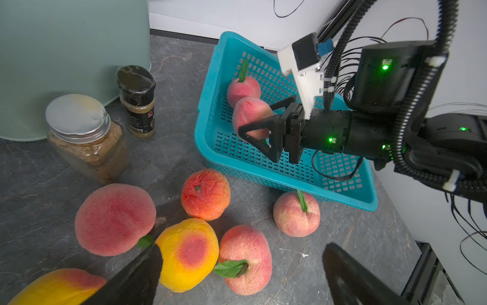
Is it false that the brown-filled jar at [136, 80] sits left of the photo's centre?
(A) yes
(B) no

B

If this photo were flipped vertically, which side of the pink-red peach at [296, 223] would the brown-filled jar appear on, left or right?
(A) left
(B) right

A

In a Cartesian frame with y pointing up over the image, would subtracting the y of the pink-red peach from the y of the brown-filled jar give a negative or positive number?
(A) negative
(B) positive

B

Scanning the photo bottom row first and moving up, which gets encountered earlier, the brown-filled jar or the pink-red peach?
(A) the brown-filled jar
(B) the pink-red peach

B

